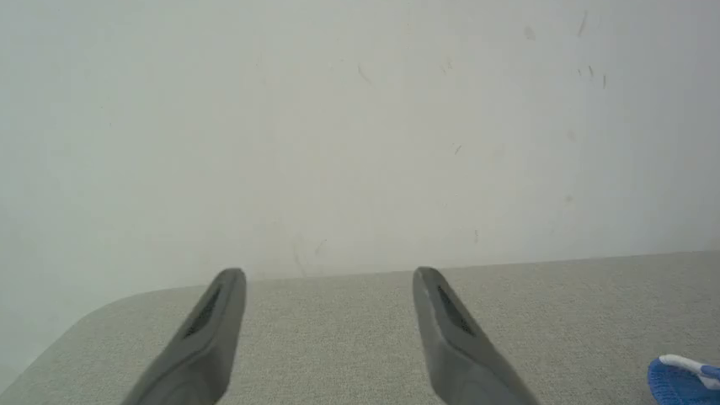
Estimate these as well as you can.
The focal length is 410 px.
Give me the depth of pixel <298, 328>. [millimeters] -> about 381 mm
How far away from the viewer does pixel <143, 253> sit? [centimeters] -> about 62.1 cm
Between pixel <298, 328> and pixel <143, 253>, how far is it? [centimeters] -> about 36.7 cm
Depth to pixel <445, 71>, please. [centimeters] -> about 52.8 cm
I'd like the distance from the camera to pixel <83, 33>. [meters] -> about 0.504 m
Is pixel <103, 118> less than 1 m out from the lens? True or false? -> true
